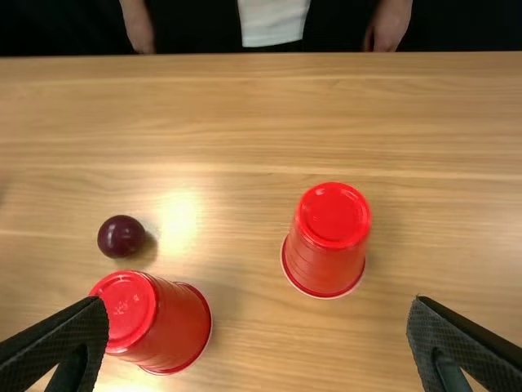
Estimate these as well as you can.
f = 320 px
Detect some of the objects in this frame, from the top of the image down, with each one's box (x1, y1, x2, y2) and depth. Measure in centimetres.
red plastic cup: [281, 182, 371, 299], 26.3 cm
dark purple ball: [97, 215, 146, 259], 36.1 cm
red plastic cup: [90, 271, 212, 375], 25.0 cm

